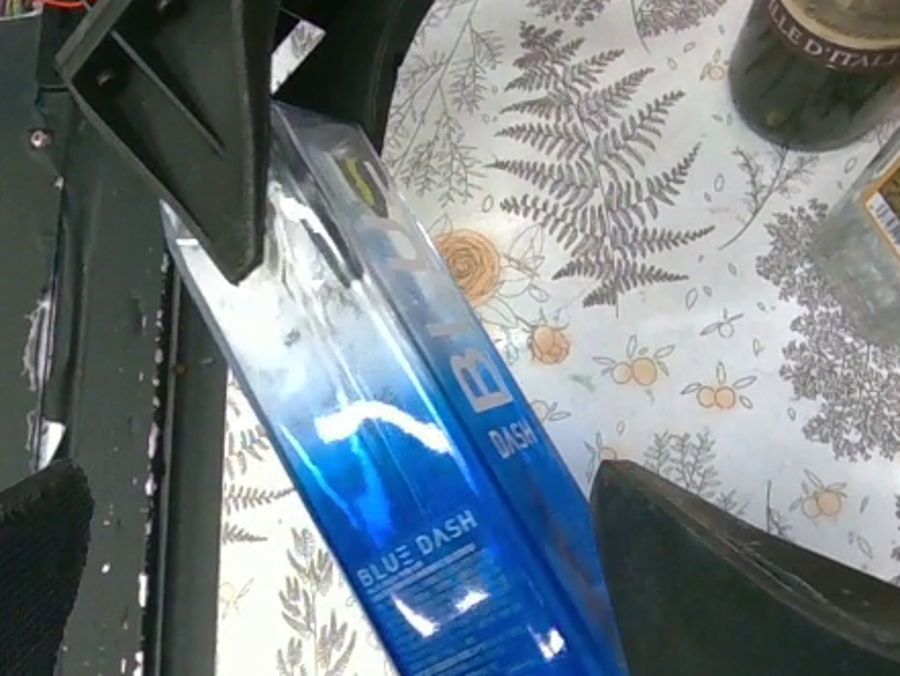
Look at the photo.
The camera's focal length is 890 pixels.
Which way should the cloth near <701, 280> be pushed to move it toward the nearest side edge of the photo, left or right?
right
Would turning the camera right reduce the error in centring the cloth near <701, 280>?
yes
